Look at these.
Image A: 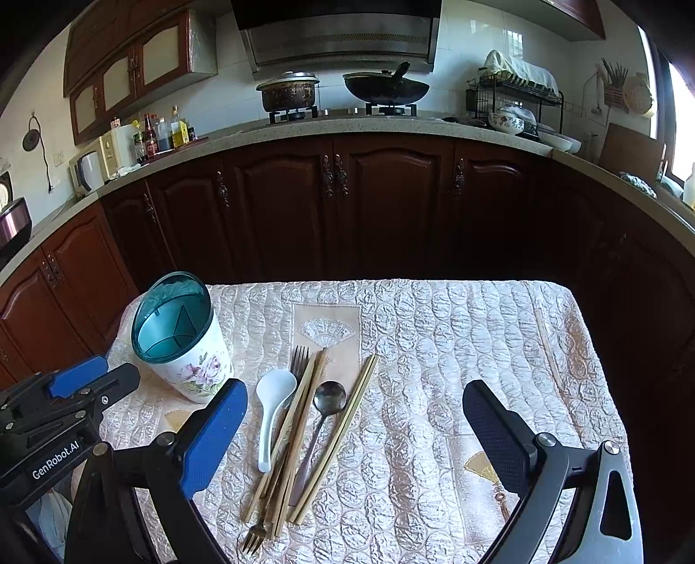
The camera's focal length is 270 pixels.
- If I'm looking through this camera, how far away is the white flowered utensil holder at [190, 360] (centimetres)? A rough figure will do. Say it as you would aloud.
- twenty-six centimetres
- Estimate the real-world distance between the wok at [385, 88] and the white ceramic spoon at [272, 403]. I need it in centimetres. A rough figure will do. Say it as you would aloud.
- one hundred two centimetres
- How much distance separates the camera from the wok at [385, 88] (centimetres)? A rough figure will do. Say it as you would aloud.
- seventy-one centimetres
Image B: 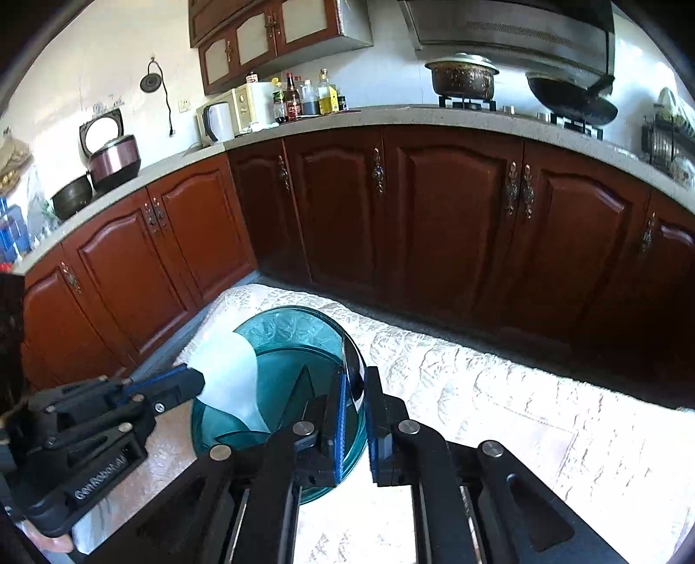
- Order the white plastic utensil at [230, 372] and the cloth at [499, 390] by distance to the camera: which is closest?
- the white plastic utensil
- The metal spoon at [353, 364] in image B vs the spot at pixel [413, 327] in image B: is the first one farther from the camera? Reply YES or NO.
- NO
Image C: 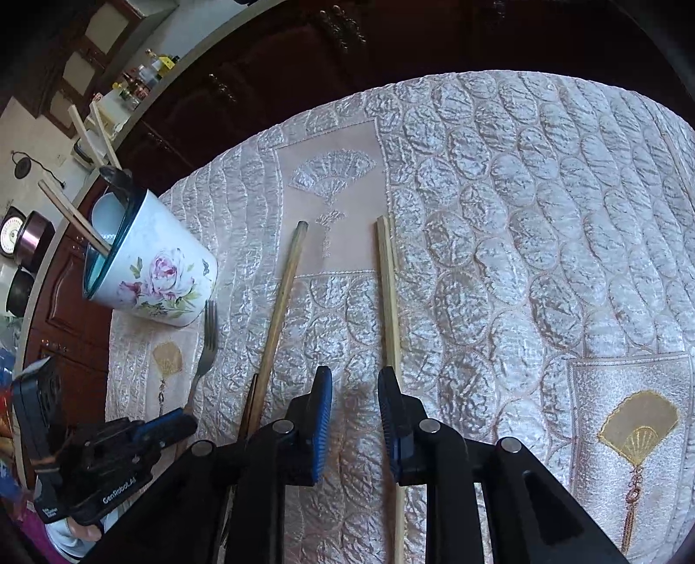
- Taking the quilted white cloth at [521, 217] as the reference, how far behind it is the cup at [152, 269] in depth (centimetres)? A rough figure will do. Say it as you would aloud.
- four centimetres
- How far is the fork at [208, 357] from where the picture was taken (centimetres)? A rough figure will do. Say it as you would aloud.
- twenty-one centimetres
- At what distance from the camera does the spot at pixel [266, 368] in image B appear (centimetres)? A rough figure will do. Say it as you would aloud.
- eighteen centimetres
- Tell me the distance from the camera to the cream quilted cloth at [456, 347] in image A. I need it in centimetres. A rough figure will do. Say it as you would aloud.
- thirty-six centimetres
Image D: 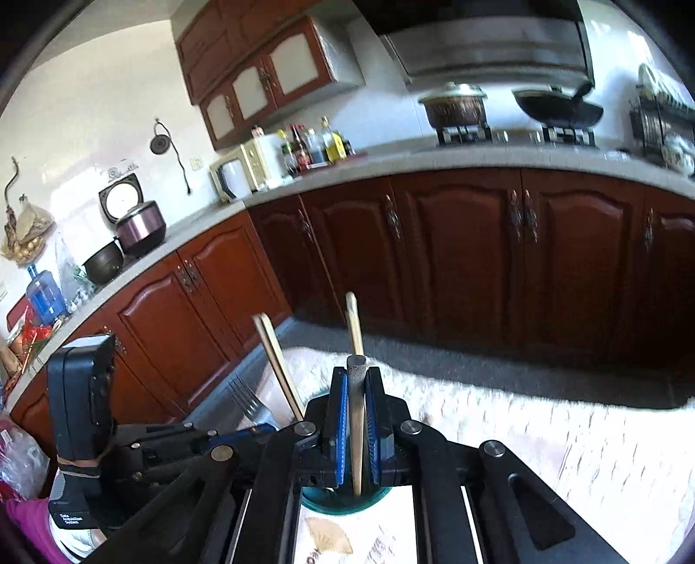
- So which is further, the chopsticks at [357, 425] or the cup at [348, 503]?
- the cup
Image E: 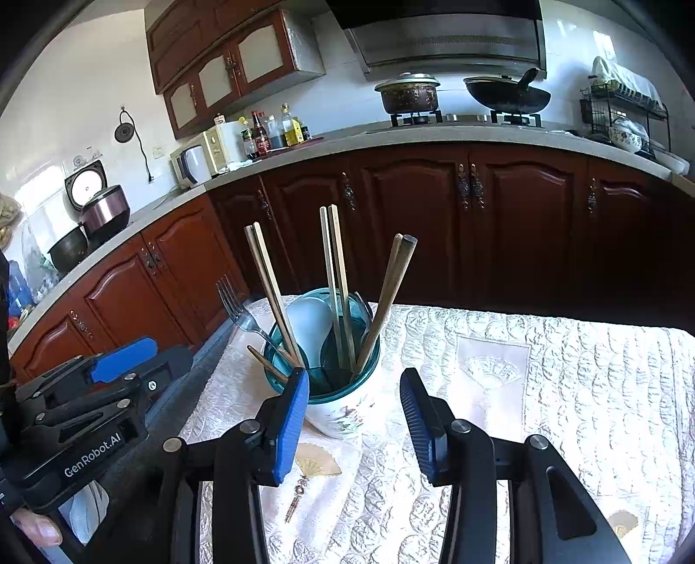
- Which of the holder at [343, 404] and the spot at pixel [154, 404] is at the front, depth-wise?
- the holder at [343, 404]
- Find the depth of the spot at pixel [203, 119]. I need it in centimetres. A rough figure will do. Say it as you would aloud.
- one hundred fourteen centimetres
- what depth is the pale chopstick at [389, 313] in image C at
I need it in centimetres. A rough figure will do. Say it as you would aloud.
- fifteen centimetres
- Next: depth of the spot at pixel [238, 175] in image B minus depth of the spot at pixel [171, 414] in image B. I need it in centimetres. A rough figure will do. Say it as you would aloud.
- eighty-one centimetres
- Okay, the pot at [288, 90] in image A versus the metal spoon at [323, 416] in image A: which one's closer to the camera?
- the metal spoon
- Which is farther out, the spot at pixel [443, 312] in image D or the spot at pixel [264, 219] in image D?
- the spot at pixel [264, 219] in image D
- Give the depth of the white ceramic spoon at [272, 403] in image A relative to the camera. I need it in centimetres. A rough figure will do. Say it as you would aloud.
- thirty-two centimetres
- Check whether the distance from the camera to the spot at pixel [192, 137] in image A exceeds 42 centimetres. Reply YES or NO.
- YES
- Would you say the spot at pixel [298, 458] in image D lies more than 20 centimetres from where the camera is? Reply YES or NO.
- NO
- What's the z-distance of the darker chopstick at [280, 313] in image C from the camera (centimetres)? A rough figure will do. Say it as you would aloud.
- nineteen centimetres
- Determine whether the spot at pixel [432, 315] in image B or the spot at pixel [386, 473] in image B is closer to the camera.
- the spot at pixel [386, 473] in image B
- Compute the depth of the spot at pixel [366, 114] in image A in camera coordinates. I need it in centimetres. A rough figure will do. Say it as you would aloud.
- eighty-three centimetres
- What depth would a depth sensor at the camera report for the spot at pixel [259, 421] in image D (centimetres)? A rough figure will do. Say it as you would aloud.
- twenty-two centimetres
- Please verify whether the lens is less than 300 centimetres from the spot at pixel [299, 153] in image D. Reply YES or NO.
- YES
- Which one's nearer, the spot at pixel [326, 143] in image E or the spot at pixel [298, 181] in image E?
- the spot at pixel [326, 143] in image E
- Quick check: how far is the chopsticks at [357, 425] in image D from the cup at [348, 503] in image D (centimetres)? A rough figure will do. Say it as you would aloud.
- thirteen centimetres
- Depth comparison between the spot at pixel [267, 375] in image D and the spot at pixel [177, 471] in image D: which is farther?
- the spot at pixel [267, 375] in image D
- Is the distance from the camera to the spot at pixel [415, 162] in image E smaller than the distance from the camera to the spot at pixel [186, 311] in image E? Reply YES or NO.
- YES
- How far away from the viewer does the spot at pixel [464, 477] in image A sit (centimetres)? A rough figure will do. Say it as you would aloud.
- twenty-three centimetres
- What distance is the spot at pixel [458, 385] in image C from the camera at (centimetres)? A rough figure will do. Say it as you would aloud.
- twelve centimetres
